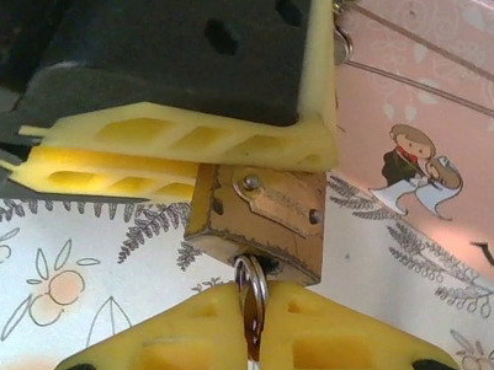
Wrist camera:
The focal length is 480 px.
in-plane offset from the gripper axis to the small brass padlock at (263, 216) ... right: 0.1 inches and up: 0.8 inches
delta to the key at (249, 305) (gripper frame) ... left: 0.0 inches, up: 0.4 inches and back: 0.4 inches
